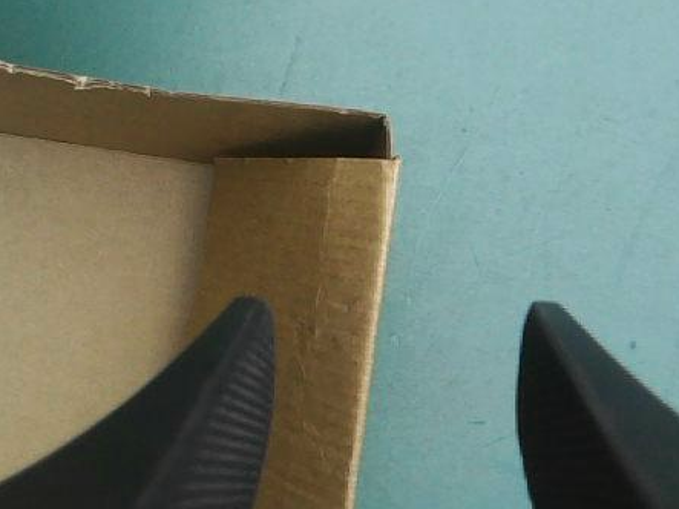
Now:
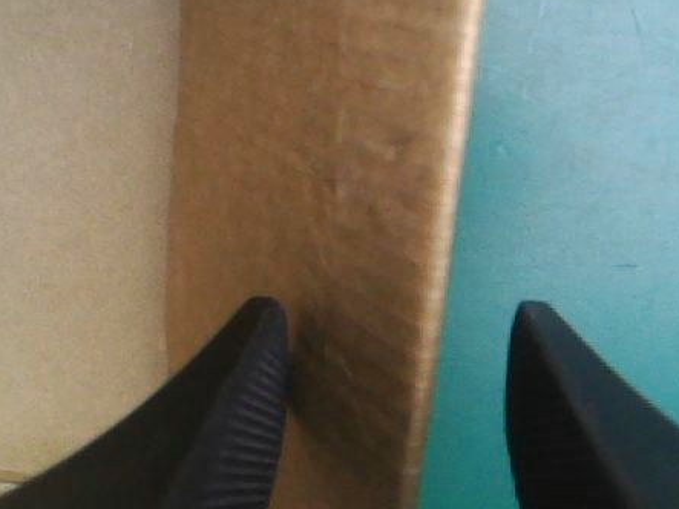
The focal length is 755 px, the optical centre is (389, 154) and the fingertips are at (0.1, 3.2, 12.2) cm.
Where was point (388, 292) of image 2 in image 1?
[342, 380]
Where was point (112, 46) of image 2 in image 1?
[137, 269]
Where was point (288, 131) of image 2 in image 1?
[284, 305]
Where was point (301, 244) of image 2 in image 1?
[290, 367]
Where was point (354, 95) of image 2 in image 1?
[326, 281]
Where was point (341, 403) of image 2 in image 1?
[314, 450]
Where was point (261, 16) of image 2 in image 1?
[270, 243]
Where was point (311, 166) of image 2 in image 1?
[299, 322]
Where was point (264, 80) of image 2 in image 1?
[269, 279]
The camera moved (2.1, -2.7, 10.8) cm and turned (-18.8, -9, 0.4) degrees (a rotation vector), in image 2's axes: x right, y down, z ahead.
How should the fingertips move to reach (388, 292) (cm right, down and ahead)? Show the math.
In image 1: (342, 380)
Lens distortion: small
Corrected for the turn = (342, 380) rotated by (18.8, 9, -0.4) degrees = (462, 126)
Disparity in y = 126 − 292 = -166 px
Pixels from centre = 126 − 154 = -28 px
Depth = (focal length × move down − pixels from centre × move ahead) / disparity = (755 × (-2.7) − (-28) × 10.8) / (-166) = (-2038.5 − (-302.4)) / (-166) = -1736.1 / (-166) = 10.5 cm
Right of the camera = (x − centre x) × depth / focal length = (388 − 389) × 10.5 / 755 = 0.0 cm
Down from the camera = (y − centre y) × depth / focal length = (292 − 154) × 10.5 / 755 = 1.9 cm
Offset = (right, down, depth) − fingertips = (0.0, 1.9, 10.5) − (0.1, 3.2, 12.2) = (-0.1, -1.3, -1.7) cm
Would the fingertips close on that exact spot? no
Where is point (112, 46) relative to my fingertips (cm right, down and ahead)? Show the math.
In image 1: (137, 269)
Lens distortion: small
Corrected for the turn = (137, 269) rotated by (18.8, 9, -0.4) degrees = (263, 20)
Disparity in x = 263 − 112 = 151 px
Pixels from centre = 263 − 389 = -126 px
Depth = (focal length × move right − pixels from centre × move ahead) / disparity = (755 × 2.1 − (-126) × 10.8) / 151 = (1585.5 − (-1360.8)) / 151 = 2946.3 / 151 = 19.5 cm
Right of the camera = (x − centre x) × depth / focal length = (112 − 389) × 19.5 / 755 = -7.2 cm
Down from the camera = (y − centre y) × depth / focal length = (46 − 154) × 19.5 / 755 = -2.8 cm
Offset = (right, down, depth) − fingertips = (-7.2, -2.8, 19.5) − (0.1, 3.2, 12.2) = (-7.3, -6.0, 7.3) cm
Would the fingertips close on that exact spot? no
